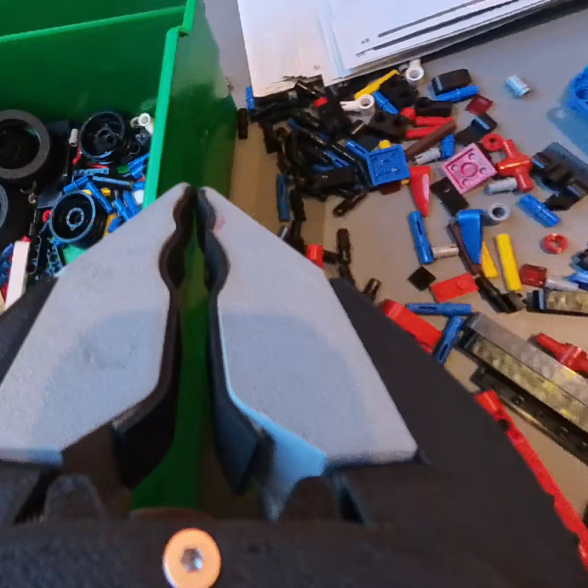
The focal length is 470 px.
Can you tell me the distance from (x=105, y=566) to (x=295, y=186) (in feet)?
0.66

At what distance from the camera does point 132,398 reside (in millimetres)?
70

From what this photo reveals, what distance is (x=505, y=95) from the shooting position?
0.23 metres

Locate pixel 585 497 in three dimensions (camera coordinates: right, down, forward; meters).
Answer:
(0.098, 0.069, 0.202)

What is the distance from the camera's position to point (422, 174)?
21.9 cm

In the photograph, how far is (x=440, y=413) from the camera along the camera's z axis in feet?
0.26

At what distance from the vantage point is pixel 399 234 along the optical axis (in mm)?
225

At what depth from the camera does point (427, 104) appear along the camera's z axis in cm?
22.4

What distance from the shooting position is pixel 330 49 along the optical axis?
0.23m

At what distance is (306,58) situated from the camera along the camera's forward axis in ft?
0.77

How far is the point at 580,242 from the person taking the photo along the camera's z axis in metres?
0.21

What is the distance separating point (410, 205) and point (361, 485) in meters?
0.18

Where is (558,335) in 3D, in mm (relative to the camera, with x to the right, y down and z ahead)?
(97, 13, 210)

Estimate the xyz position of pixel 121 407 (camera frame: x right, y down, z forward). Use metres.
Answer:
(-0.026, 0.017, 0.069)
